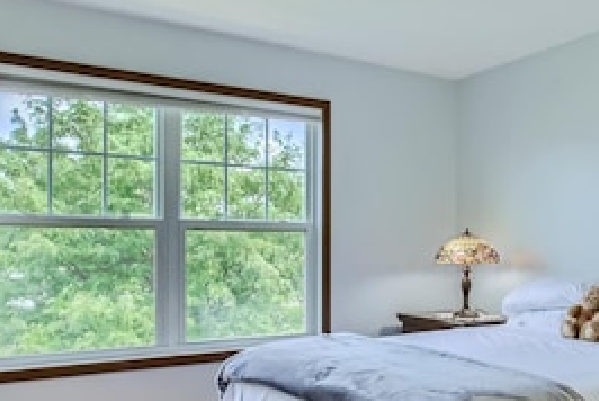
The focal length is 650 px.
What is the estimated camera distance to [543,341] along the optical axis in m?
2.82

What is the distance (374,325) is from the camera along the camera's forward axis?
14.2 feet

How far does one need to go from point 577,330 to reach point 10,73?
9.86 ft

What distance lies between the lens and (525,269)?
4089 mm

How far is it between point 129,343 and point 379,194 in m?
1.82

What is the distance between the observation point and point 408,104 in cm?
460

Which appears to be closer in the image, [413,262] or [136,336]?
[136,336]

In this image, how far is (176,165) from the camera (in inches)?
153

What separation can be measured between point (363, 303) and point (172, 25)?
2.02m

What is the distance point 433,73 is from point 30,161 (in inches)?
103

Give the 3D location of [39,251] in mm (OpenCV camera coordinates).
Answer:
(-1280, 274, 3555)

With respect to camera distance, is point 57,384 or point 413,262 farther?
point 413,262

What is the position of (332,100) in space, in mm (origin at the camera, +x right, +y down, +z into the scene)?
(239, -633, 4307)

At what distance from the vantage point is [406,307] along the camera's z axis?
4.48 m

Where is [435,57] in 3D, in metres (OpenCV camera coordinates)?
(0.91, -0.93, 4.29)

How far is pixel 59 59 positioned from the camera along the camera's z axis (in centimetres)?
360

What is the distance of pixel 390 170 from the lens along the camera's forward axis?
14.7ft

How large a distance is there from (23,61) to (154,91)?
2.05 ft

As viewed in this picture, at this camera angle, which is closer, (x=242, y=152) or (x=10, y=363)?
(x=10, y=363)

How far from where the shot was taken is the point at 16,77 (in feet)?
11.6

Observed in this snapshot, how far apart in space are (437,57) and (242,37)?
4.11 ft
